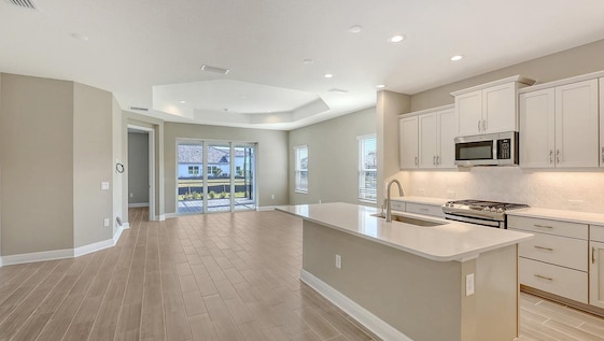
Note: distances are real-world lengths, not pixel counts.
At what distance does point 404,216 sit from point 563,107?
214cm

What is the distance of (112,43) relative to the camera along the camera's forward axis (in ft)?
9.96

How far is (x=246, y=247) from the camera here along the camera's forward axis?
4973 mm

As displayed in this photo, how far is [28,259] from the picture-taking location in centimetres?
423

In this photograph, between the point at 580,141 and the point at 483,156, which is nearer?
the point at 580,141

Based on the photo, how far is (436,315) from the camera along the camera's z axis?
1.94 m

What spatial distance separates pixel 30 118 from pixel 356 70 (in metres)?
4.67

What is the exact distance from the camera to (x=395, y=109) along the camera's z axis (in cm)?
507

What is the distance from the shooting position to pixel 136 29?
273cm

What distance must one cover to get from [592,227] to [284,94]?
514 cm

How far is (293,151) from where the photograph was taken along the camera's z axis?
9585mm

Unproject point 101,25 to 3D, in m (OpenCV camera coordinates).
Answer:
(-1.83, -1.33, 2.65)

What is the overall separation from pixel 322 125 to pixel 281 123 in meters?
1.25

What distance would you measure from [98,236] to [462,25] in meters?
5.89

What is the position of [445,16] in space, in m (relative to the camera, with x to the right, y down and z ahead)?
(1.27, -1.36, 2.55)

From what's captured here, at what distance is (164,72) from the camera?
3.96 metres

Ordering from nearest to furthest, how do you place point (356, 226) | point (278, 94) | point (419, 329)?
1. point (419, 329)
2. point (356, 226)
3. point (278, 94)

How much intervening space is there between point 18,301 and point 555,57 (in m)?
6.43

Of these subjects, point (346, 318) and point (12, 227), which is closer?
point (346, 318)

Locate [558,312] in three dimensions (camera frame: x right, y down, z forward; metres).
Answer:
(2.40, 1.33, 2.74)

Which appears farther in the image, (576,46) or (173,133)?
(173,133)

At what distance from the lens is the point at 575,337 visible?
92.5 inches

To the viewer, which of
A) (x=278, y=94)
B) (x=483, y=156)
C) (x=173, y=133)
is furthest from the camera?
(x=173, y=133)
